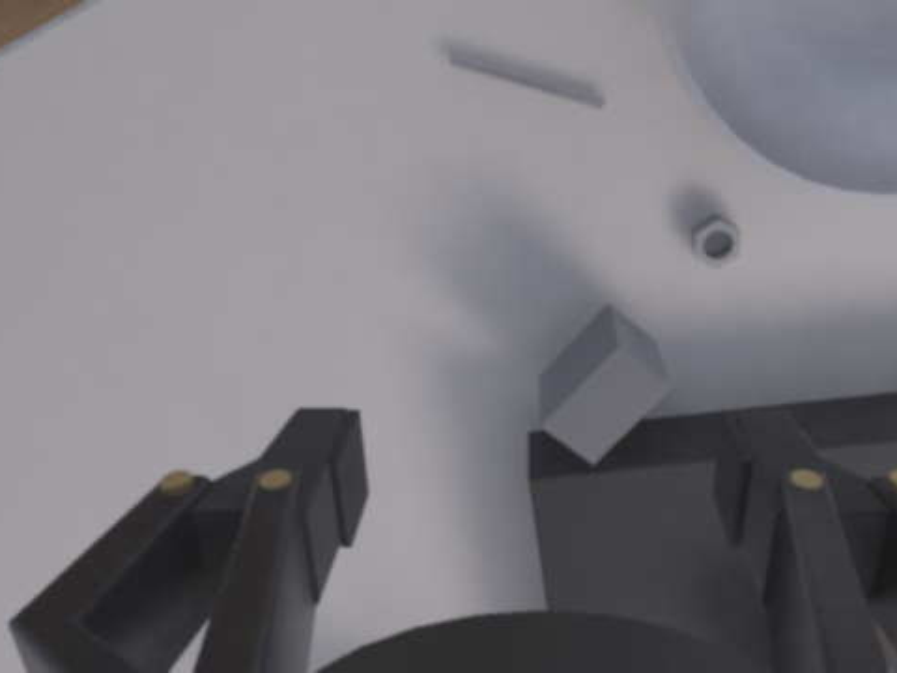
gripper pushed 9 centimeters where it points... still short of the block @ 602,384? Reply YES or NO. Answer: NO
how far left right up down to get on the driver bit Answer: 0.4 centimeters to the left / 5.5 centimeters up
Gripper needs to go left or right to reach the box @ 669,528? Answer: Right
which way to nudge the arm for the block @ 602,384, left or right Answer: Right
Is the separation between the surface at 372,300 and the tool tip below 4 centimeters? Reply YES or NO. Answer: NO
